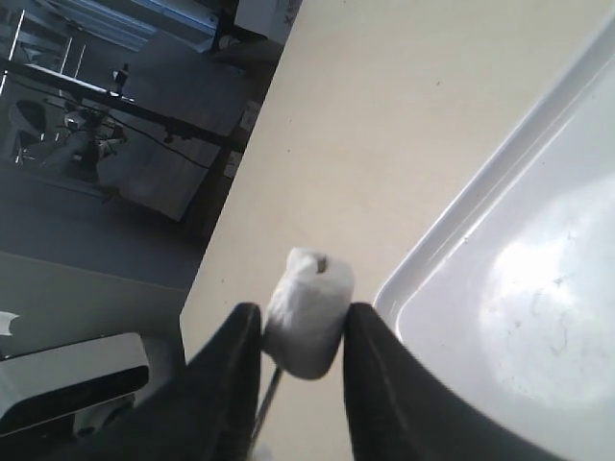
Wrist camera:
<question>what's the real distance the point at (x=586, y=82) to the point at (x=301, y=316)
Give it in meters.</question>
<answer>0.19 m.</answer>
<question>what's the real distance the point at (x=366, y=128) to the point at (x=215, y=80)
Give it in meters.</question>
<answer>1.44 m.</answer>
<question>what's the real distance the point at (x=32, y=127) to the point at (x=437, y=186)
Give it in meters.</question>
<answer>2.80 m.</answer>
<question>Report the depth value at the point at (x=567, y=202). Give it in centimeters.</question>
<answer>21 cm.</answer>
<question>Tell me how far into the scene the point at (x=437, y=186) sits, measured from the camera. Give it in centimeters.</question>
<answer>30 cm.</answer>
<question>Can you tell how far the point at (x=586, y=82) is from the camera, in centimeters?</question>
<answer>22 cm.</answer>
